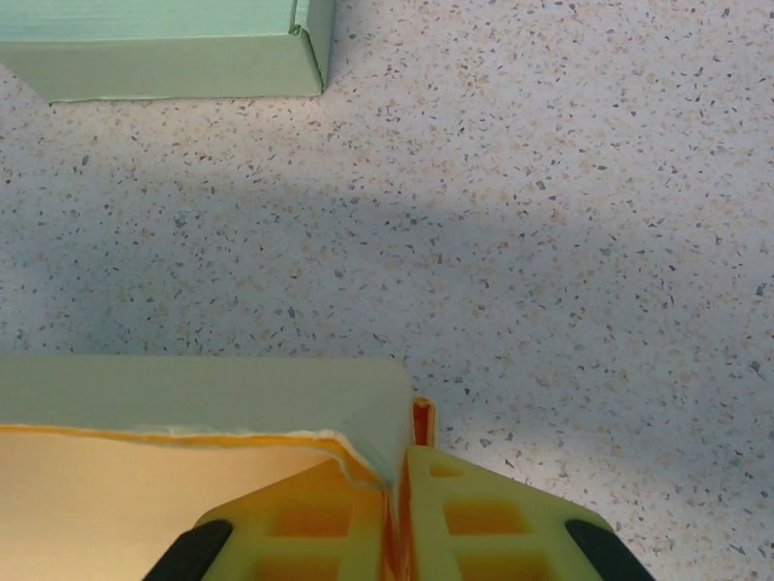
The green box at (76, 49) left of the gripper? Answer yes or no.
Yes
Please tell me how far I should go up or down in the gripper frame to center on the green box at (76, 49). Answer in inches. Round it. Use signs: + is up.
3
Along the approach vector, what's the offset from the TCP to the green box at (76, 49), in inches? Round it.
6
